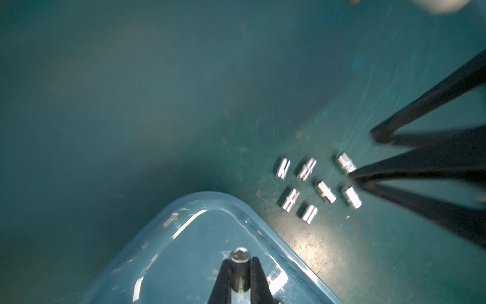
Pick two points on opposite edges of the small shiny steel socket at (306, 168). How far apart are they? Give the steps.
True span ≈ 3.0 cm
Opposite edges: (300, 180), (313, 158)
Apparent span = √((313 − 300)² + (180 − 158)²) = 26 px
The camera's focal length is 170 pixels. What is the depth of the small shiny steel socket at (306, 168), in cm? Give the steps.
Distance = focal length × true span / apparent span = 170 × 3.0 / 26 = 19.6 cm
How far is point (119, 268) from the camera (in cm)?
17.9
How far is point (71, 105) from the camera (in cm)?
19.2
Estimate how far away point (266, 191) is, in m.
0.20
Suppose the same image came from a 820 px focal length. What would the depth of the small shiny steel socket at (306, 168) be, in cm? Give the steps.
Distance = focal length × true span / apparent span = 820 × 3.0 / 26 = 94.6 cm
